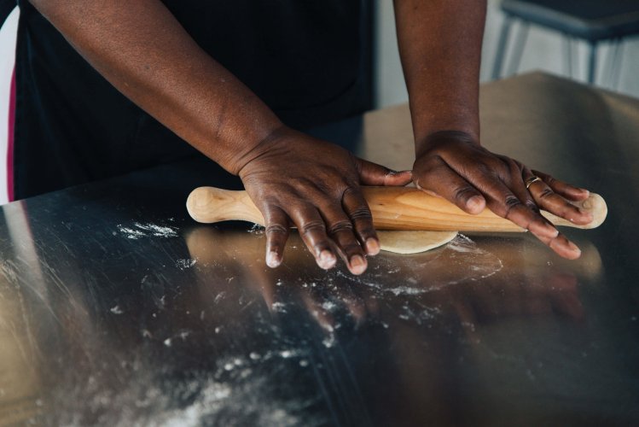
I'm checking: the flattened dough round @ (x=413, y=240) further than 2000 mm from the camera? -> No.
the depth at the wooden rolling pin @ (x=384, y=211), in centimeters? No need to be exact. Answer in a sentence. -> Seen from the camera, the wooden rolling pin @ (x=384, y=211) lies at a depth of 109 cm.
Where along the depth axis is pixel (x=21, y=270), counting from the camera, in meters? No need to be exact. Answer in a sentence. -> In this image, the depth of pixel (x=21, y=270) is roughly 1.05 m.
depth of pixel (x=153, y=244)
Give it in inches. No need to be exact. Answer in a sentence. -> Pixel (x=153, y=244) lies at roughly 43 in from the camera.
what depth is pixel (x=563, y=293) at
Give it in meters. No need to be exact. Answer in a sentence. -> Pixel (x=563, y=293) appears at a camera distance of 1.00 m.
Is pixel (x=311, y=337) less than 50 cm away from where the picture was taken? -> No.
